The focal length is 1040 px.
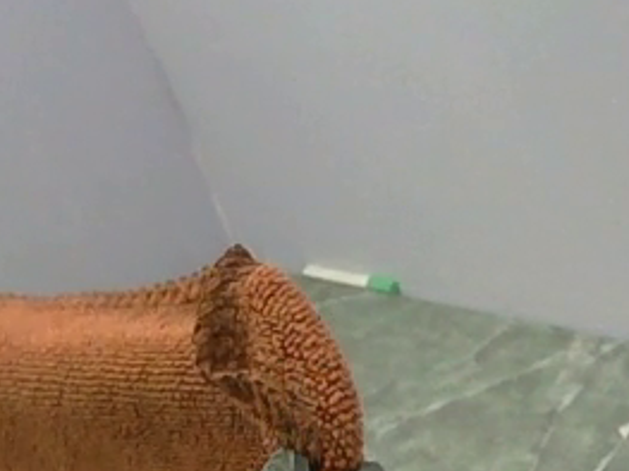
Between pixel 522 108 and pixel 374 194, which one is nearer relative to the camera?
pixel 522 108

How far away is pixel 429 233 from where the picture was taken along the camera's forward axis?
0.899m

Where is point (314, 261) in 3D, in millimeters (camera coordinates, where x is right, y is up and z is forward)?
(1, -28, 1050)

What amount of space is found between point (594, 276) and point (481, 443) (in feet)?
0.521

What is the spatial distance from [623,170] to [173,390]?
60.7 cm

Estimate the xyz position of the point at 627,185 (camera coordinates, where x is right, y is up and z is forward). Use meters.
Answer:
(0.220, 0.034, 0.723)

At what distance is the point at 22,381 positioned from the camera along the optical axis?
0.195 metres

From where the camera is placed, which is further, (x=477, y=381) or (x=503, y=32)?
(x=477, y=381)

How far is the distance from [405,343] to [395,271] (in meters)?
0.093

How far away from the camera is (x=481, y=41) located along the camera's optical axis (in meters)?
0.748

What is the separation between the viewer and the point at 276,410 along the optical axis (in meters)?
0.148

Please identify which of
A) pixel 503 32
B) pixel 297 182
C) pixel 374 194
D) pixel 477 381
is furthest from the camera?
pixel 297 182

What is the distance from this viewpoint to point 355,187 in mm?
938

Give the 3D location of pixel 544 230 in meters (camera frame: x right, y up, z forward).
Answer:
(0.179, 0.003, 0.803)

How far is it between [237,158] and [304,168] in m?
0.095

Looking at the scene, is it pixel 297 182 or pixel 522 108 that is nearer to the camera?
pixel 522 108

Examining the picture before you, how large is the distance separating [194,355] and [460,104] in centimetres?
65.8

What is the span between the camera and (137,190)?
3.431 ft

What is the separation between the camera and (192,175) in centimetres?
109.3

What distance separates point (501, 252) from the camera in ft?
2.786

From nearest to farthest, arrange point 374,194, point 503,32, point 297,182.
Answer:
point 503,32
point 374,194
point 297,182

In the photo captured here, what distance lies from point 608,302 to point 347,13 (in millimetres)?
302

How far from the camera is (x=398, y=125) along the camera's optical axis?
0.856 metres
